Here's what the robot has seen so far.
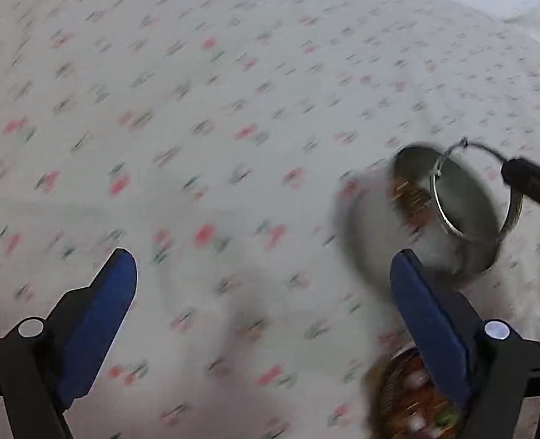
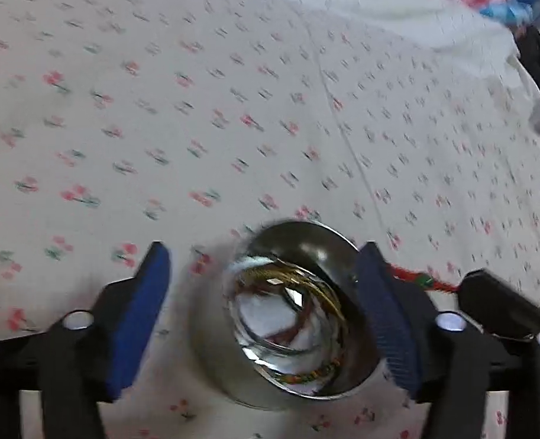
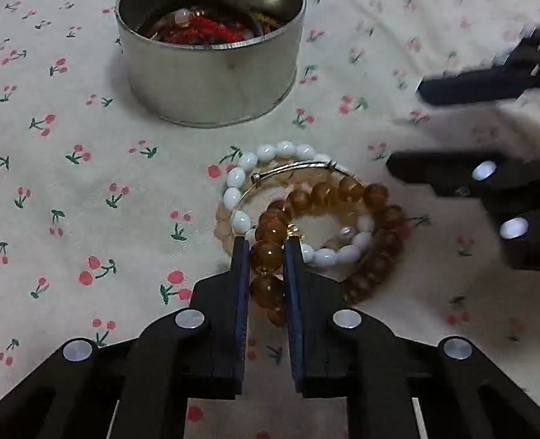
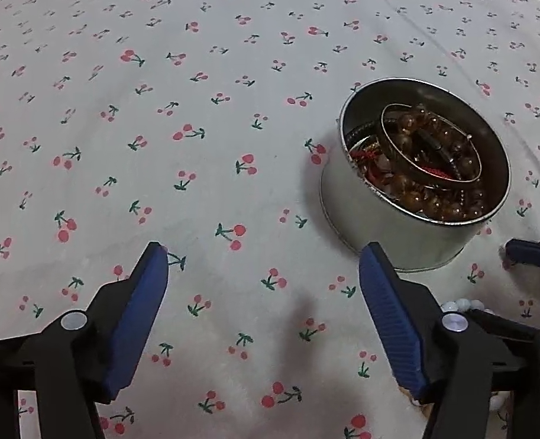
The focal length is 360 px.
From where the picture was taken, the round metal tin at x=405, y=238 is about 15.9 centimetres away.
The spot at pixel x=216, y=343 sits 16.5 centimetres from the camera.
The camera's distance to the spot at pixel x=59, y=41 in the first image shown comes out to 21.5 centimetres.
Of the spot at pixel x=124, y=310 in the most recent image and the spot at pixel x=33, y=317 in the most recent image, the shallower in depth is the spot at pixel x=124, y=310 in the most recent image.
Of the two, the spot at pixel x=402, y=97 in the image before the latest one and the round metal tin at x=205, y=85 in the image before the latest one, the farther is the spot at pixel x=402, y=97 in the image before the latest one.
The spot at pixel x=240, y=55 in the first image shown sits 27.7 centimetres from the camera.
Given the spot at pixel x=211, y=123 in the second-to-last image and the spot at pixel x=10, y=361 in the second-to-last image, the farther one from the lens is the spot at pixel x=211, y=123 in the second-to-last image.
